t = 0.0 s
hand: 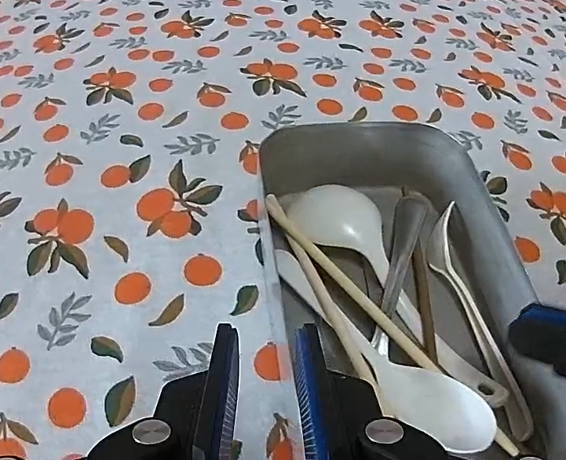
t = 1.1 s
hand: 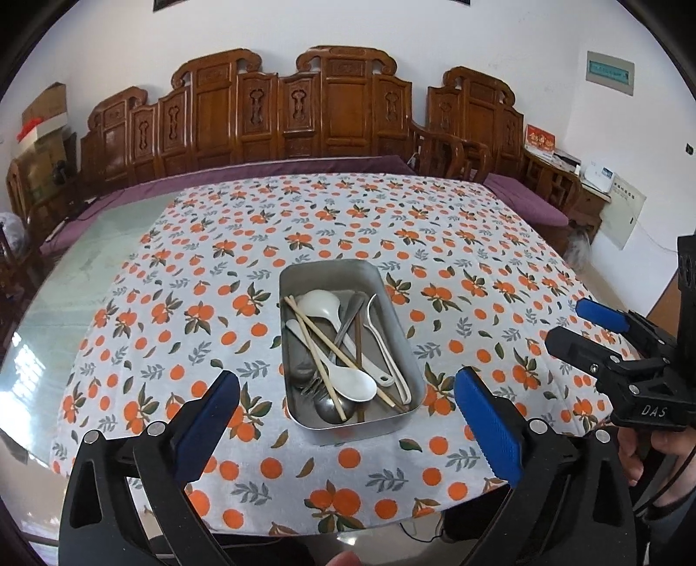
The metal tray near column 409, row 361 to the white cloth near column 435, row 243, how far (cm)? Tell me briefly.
My estimate is 29.7 centimeters.
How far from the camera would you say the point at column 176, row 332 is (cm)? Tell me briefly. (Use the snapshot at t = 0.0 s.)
The depth is 24.3 centimeters.
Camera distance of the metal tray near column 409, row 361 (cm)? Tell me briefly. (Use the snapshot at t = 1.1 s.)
Around 26.3 centimeters.
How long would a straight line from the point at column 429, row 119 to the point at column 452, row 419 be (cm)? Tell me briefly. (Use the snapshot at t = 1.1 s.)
Estimated: 151.2 centimeters.
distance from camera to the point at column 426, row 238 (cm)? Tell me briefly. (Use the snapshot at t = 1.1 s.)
That's 49.8 centimeters.
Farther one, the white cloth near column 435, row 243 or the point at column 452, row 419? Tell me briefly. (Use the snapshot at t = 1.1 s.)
The white cloth near column 435, row 243 is further.
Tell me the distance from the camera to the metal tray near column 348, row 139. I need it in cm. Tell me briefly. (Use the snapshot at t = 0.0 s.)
It's roughly 28.1 centimeters from the lens.
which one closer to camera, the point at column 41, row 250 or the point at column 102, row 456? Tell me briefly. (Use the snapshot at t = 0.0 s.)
Closer: the point at column 102, row 456
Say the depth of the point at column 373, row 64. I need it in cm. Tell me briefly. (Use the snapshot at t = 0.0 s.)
Roughly 42.1 centimeters.
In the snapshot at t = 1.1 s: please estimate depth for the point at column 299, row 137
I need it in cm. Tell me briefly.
I'd estimate 117.8 centimeters.
